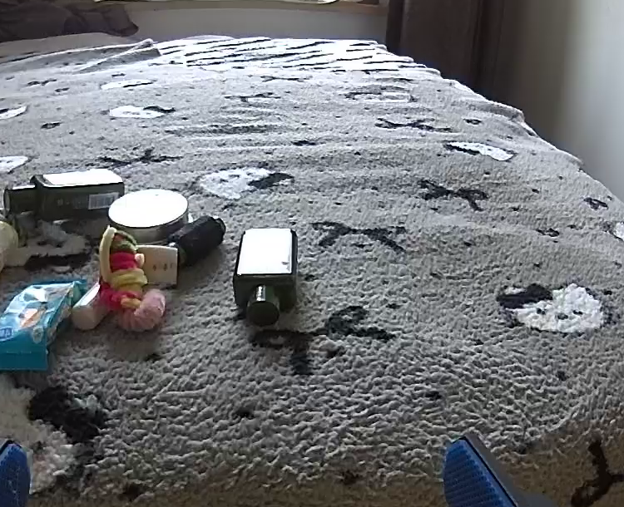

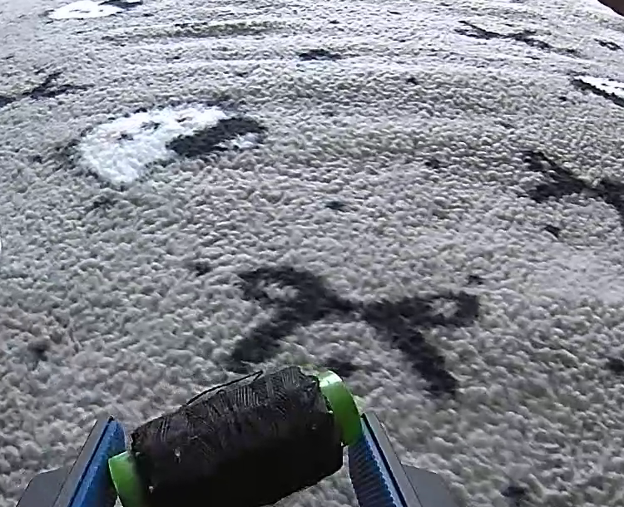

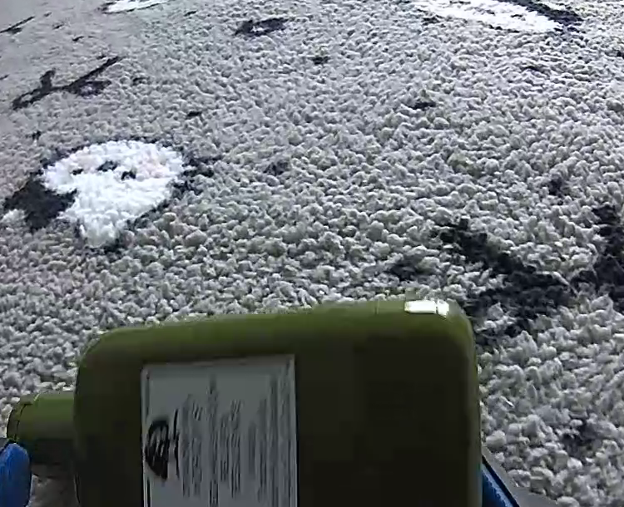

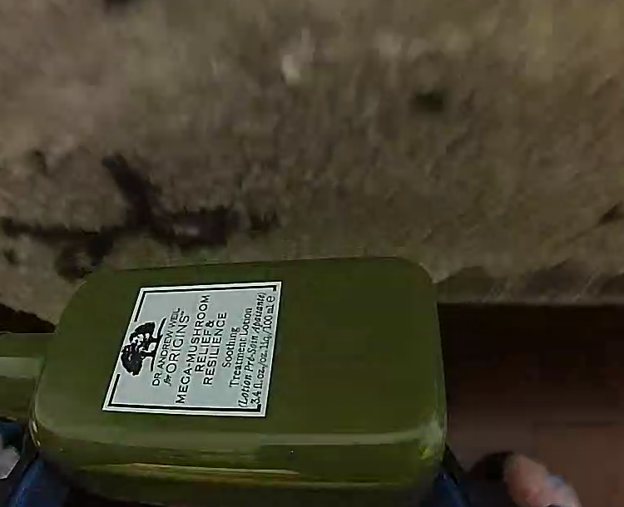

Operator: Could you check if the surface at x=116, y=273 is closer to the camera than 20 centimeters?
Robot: Yep.
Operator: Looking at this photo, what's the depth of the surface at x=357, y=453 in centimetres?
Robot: 7.8 centimeters.
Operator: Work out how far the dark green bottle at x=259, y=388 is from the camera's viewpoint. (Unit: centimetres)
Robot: 8.5 centimeters.
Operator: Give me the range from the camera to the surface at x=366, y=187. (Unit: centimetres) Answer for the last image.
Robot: 12.8 centimeters.
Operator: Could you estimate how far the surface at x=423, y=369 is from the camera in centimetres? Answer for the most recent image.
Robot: 8.5 centimeters.
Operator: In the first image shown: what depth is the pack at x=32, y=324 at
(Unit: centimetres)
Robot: 26.1 centimeters.
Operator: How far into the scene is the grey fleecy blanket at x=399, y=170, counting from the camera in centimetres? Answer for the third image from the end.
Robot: 23.3 centimeters.
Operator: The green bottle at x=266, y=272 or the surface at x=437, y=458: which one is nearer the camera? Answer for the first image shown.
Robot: The surface at x=437, y=458.
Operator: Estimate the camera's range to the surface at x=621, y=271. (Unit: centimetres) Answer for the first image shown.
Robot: 41.4 centimeters.
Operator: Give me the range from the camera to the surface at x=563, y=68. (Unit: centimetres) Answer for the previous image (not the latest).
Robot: 20.5 centimeters.
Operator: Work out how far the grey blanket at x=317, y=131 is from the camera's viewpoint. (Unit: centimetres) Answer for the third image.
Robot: 19.3 centimeters.
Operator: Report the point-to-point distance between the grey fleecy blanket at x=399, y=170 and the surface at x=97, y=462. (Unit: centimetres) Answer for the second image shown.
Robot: 18.5 centimeters.
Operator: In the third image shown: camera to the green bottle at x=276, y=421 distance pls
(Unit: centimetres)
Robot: 8.3 centimeters.
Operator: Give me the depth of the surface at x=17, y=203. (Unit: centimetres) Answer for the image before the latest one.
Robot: 20.2 centimeters.
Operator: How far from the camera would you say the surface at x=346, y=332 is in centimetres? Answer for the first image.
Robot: 31.1 centimeters.
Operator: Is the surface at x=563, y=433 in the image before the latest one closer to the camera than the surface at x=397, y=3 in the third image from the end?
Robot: Yep.
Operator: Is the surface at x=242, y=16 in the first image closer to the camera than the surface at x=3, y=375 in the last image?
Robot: Nope.
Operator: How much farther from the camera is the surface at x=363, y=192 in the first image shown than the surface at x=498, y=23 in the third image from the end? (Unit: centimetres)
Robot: 10.1 centimeters.
